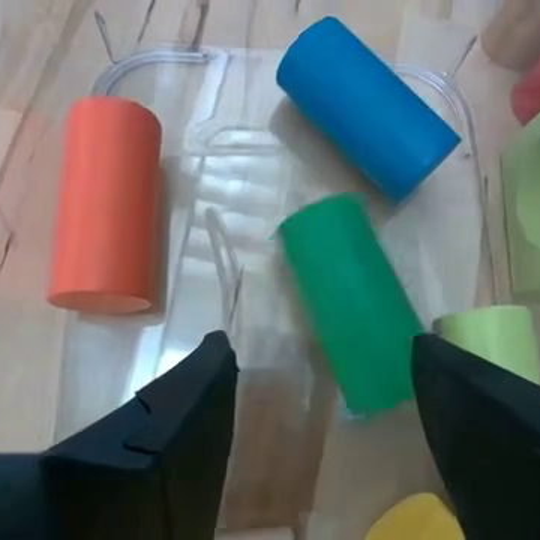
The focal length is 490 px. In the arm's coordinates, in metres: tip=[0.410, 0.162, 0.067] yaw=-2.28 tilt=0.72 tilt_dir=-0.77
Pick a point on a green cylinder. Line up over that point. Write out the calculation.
Green cylinder: at (353, 300)
Going straight down, the gripper lands at: (302, 392)
Offset right in the image: about 0.012 m
Offset up in the image: about 0.022 m
Image right, in the arm's axes = (cos(yaw), sin(yaw)) = (cos(-2.28), sin(-2.28)) = (-0.651, -0.759)
Image up, in the arm's axes = (-sin(yaw), cos(yaw)) = (0.759, -0.651)
Move = offset right * image right + offset up * image up = 0.012 * (-0.651, -0.759) + 0.022 * (0.759, -0.651) = (0.009, -0.023) m
Goal = tip + move = (0.410, 0.162) + (0.009, -0.023) = (0.419, 0.139) m
Distance to move = sqrt(0.009^2 + (-0.023)^2) = 0.025 m
Lined up before the move (within 0.02 m)? 0.025 >= 0.02, so no
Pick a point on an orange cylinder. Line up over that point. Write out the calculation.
Orange cylinder: at (104, 203)
Going straight down, the gripper lands at: (302, 392)
Offset right in the image: about -0.059 m
Offset up in the image: about 0.047 m
Image right, in the arm's axes = (cos(yaw), sin(yaw)) = (cos(-2.28), sin(-2.28)) = (-0.651, -0.759)
Image up, in the arm's axes = (-sin(yaw), cos(yaw)) = (0.759, -0.651)
Move = offset right * image right + offset up * image up = -0.059 * (-0.651, -0.759) + 0.047 * (0.759, -0.651) = (0.074, 0.014) m
Goal = tip + move = (0.410, 0.162) + (0.074, 0.014) = (0.484, 0.176) m
Distance to move = sqrt(0.074^2 + 0.014^2) = 0.075 m
Lined up before the move (within 0.02 m)? 0.075 >= 0.02, so no
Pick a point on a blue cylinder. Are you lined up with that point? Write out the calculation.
Blue cylinder: at (366, 110)
Going straight down, the gripper lands at: (302, 392)
Offset right in the image: about 0.019 m
Offset up in the image: about 0.084 m
Image right, in the arm's axes = (cos(yaw), sin(yaw)) = (cos(-2.28), sin(-2.28)) = (-0.651, -0.759)
Image up, in the arm's axes = (-sin(yaw), cos(yaw)) = (0.759, -0.651)
Move = offset right * image right + offset up * image up = 0.019 * (-0.651, -0.759) + 0.084 * (0.759, -0.651) = (0.051, -0.069) m
Goal = tip + move = (0.410, 0.162) + (0.051, -0.069) = (0.461, 0.093) m
Distance to move = sqrt(0.051^2 + (-0.069)^2) = 0.086 m
Lined up (within 0.02 m)? 0.086 >= 0.02, so no
